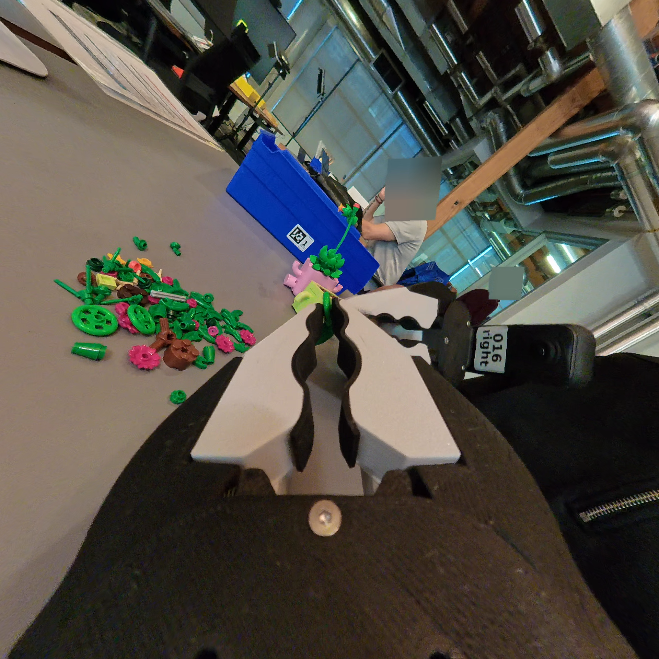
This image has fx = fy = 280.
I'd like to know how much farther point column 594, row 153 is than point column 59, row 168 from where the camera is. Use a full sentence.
The distance from the camera to point column 594, row 153 exceeds that to point column 59, row 168 by 6.4 ft.
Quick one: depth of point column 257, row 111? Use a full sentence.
The picture puts point column 257, row 111 at a depth of 10.8 ft.
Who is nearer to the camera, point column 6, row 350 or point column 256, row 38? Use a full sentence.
Comparing how far point column 6, row 350 and point column 256, row 38 are from the camera, the nearer is point column 6, row 350.
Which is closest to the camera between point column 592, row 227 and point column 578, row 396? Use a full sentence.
Of point column 578, row 396 and point column 592, row 227, the one nearer the lens is point column 578, row 396.
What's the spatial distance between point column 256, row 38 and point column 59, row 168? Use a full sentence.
The straight-line distance between point column 256, row 38 and point column 59, row 168 is 20.6 ft.
